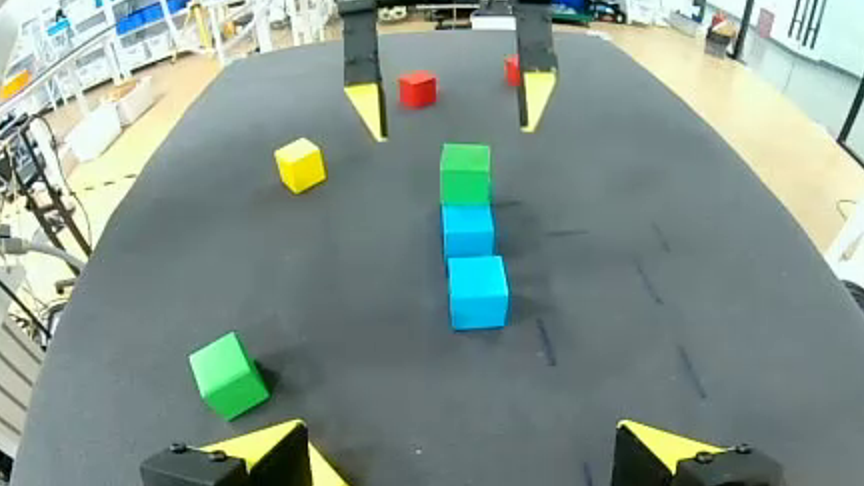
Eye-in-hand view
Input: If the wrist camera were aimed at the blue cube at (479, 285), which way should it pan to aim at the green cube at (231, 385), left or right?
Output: Left.
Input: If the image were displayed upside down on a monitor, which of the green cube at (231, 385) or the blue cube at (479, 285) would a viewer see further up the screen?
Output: The green cube.
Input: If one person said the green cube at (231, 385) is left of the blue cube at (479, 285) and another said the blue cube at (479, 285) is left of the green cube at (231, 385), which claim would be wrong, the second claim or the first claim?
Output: The second claim.
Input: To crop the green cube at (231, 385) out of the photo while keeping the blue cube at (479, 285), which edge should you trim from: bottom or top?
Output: Bottom.
